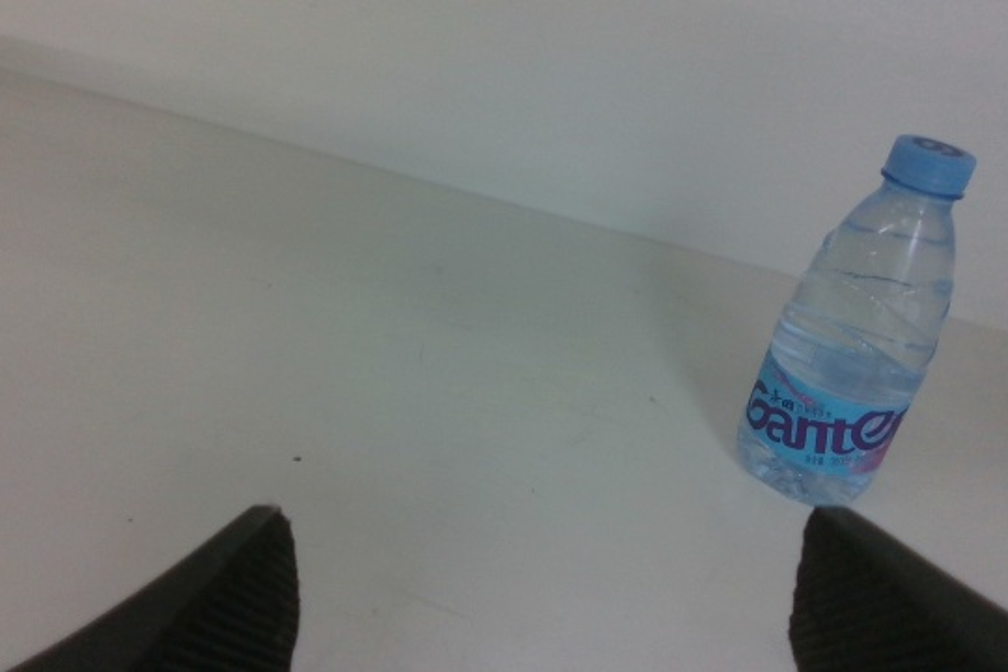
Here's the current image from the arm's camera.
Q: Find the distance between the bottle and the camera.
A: Looking through the camera, the bottle is about 351 mm away.
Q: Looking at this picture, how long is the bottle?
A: Physically, the bottle is about 167 mm in length.
